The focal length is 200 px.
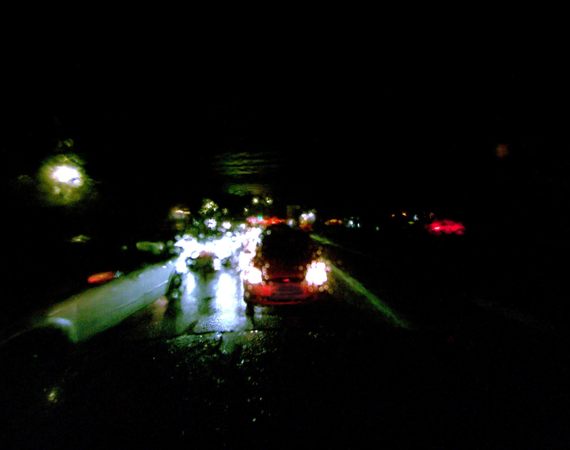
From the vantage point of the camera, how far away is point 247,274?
147 inches

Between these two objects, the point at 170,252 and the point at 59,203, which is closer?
the point at 170,252

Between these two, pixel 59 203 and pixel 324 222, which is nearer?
pixel 59 203

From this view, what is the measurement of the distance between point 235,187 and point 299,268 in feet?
53.0

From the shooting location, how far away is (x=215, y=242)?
26.7ft

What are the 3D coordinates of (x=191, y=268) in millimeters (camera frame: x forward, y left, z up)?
(7929, 3747, -1630)

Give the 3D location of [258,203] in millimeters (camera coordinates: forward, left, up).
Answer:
(79904, 10940, 9371)

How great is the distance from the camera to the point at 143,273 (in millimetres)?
3516

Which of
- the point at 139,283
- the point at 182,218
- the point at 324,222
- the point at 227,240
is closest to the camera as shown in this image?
the point at 139,283

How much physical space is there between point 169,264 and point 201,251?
156 inches

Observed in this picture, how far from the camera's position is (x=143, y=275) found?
11.2 feet

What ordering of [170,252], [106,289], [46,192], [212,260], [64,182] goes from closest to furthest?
[106,289] < [170,252] < [212,260] < [46,192] < [64,182]

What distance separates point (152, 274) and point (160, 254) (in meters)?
0.70

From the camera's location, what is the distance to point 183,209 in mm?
24168

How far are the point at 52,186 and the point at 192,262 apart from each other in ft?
30.5

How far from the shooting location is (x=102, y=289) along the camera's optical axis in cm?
242

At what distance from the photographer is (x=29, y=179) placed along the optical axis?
369 inches

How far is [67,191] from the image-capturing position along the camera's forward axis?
1106 cm

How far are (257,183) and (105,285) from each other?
14590 mm

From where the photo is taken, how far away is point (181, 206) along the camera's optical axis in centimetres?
2374

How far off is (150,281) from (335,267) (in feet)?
17.8

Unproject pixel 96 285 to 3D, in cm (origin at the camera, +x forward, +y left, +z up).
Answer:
(269, 255, -78)

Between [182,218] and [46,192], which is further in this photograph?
[182,218]
